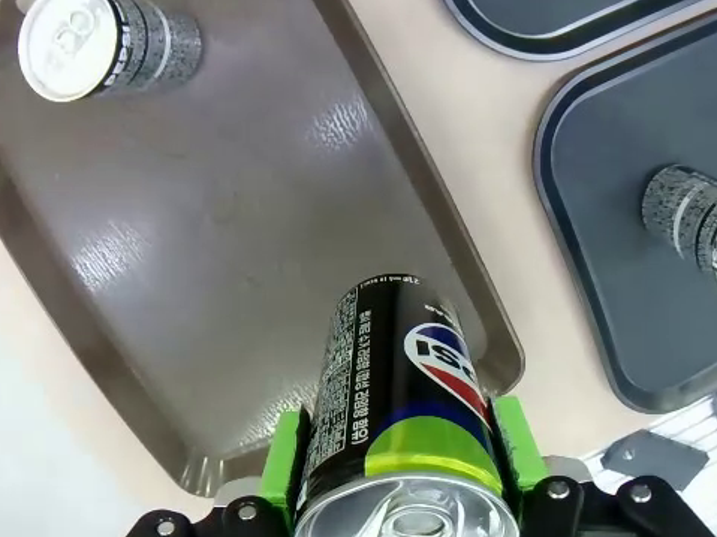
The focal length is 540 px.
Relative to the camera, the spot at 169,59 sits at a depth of 25cm.
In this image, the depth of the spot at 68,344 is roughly 36cm.
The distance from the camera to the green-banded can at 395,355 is 15cm.
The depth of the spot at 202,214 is 34cm.
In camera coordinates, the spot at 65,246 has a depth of 36cm.
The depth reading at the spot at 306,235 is 34cm.
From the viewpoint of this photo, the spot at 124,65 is 21cm away.
